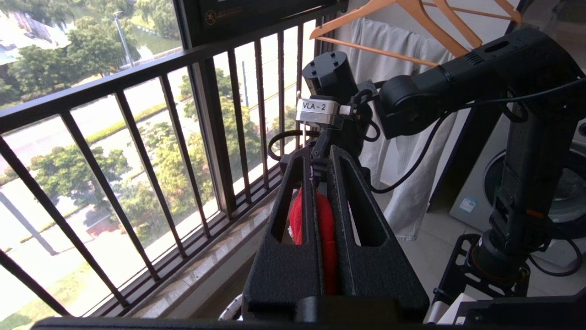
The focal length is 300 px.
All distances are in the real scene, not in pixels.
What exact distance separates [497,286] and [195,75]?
0.919 meters

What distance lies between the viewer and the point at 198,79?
887 millimetres

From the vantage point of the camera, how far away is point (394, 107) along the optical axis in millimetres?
345

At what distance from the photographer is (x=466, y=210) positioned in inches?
65.19

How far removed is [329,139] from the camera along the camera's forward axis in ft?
1.115

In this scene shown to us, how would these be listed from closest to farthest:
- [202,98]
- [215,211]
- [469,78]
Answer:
[469,78] < [202,98] < [215,211]

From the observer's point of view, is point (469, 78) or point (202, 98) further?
point (202, 98)

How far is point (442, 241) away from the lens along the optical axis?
163.2 centimetres

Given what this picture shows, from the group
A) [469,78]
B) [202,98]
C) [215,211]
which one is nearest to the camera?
[469,78]

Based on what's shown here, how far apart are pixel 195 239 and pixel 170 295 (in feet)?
0.763

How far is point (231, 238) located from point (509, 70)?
3.981 feet

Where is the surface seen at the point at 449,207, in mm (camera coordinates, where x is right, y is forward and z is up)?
(876, 1764, -209)

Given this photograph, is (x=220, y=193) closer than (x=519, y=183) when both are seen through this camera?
No

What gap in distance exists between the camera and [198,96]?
932 mm

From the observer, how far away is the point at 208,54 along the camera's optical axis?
844mm

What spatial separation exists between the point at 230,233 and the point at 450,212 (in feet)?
4.054

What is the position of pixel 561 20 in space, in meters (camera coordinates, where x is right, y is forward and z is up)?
(1.181, 1.371, 0.690)

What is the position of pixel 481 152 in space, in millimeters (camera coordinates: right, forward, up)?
(886, 1468, 96)

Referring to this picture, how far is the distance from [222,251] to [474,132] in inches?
50.99

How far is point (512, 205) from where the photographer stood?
470 mm

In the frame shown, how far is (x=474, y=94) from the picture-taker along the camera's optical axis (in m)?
0.344

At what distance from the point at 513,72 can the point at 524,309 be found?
0.808 ft
